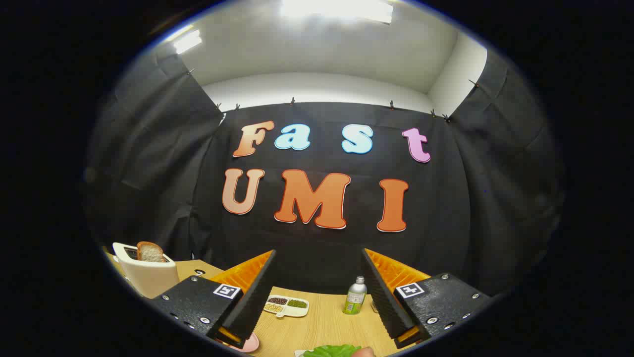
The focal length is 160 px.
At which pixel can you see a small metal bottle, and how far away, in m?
[355, 296], 0.372 m

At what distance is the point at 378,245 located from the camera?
0.71 m

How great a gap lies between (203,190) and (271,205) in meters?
0.61

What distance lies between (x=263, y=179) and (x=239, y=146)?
0.42 metres

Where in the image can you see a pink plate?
(249, 343)

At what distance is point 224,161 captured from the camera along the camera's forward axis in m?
1.05

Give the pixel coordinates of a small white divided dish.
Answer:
[287, 306]

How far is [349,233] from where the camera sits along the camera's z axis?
75.0cm

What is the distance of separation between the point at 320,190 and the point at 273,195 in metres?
0.26

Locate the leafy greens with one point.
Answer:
(331, 351)

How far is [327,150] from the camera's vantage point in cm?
94.5

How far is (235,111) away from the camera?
127.1 cm

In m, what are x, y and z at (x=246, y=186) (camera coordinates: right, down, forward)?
(-0.459, 0.012, 0.923)

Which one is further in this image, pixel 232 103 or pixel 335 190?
pixel 232 103

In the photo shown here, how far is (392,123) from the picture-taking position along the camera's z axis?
3.275 ft

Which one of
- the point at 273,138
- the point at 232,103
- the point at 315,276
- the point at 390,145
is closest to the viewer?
the point at 315,276

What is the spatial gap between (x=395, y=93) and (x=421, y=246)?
7.403 feet

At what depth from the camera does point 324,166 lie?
90.3 centimetres

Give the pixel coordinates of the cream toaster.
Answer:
[148,275]

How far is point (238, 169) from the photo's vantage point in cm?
98.2

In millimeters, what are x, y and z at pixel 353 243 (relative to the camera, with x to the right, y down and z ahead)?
(152, 322, 730)

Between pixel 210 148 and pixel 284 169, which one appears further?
pixel 210 148
